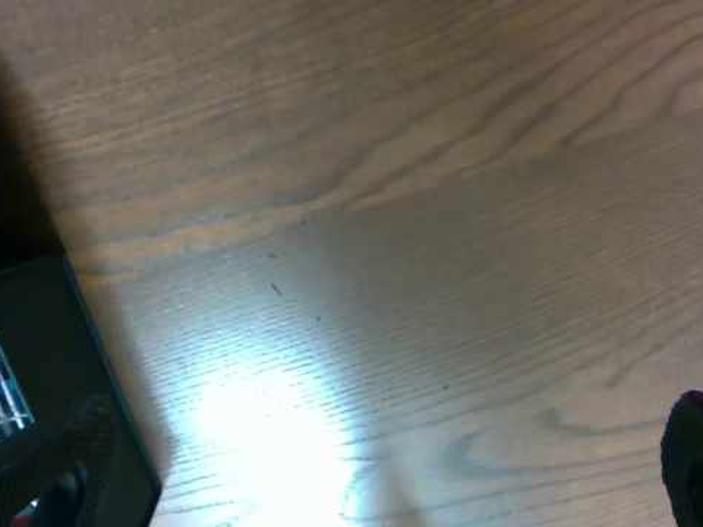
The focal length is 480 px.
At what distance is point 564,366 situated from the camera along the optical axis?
34.6 cm

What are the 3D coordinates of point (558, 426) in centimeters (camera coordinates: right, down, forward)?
(15.4, 12.1, 35.6)

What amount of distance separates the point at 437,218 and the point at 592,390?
177 mm

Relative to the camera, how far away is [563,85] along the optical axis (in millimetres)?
305

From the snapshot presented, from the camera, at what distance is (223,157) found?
0.292 meters

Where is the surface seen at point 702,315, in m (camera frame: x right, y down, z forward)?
(0.256, 0.038, 0.350)

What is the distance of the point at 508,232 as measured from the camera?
0.321m

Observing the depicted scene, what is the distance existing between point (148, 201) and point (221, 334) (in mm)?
97

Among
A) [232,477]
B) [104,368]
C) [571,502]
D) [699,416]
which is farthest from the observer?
[571,502]

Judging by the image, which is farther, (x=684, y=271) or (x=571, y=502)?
(x=571, y=502)

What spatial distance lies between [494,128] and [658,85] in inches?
4.44

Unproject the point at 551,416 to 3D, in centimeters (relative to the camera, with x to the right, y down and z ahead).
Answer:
(14.8, 11.3, 35.3)

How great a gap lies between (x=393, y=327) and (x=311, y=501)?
0.474 ft

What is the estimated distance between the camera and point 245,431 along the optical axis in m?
0.330

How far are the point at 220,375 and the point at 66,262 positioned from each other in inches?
4.78

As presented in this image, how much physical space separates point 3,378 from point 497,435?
337 mm

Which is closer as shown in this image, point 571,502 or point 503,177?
point 503,177

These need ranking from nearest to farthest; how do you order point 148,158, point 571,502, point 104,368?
point 148,158, point 104,368, point 571,502

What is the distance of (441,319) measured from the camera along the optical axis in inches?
12.94

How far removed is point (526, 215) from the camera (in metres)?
0.320

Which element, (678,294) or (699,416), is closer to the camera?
(699,416)

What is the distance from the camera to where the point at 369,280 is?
1.042ft

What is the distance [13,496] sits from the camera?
6.7 cm
